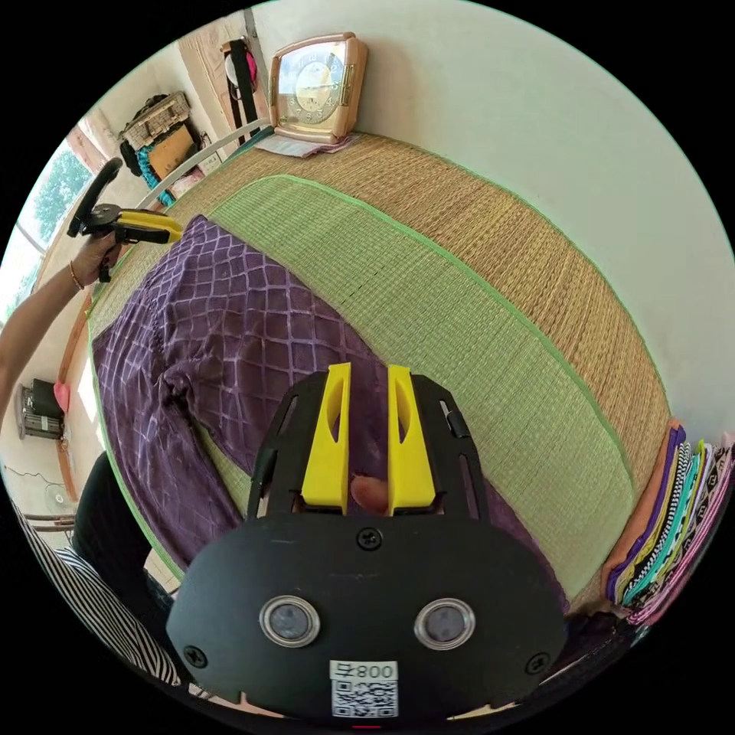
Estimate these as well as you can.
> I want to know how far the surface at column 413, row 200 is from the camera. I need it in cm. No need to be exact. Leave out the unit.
25
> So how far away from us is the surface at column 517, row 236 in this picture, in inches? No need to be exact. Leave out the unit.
9
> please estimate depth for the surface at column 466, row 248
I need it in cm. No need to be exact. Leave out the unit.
23
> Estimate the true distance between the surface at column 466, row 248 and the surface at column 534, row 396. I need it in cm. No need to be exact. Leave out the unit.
20
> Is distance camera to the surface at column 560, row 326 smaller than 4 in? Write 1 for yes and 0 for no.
0
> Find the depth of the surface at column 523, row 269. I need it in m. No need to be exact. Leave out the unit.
0.22
